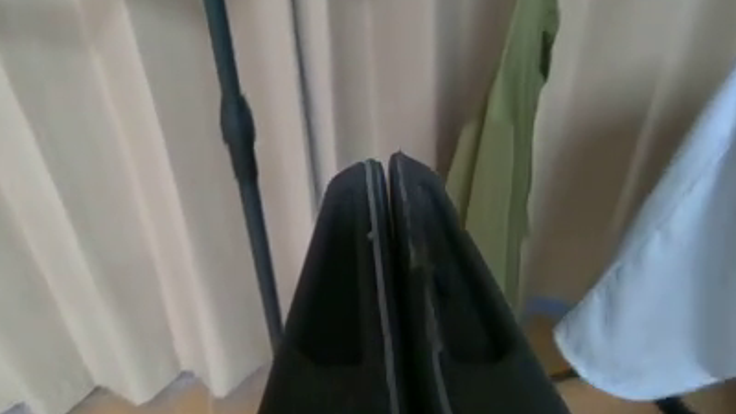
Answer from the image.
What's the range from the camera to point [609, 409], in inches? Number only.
48.6

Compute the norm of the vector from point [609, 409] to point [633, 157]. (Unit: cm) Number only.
51.2

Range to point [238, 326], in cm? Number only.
118.6

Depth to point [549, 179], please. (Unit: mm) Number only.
1148

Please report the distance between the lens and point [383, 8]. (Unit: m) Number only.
0.871

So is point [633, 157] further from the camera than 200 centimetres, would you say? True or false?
False

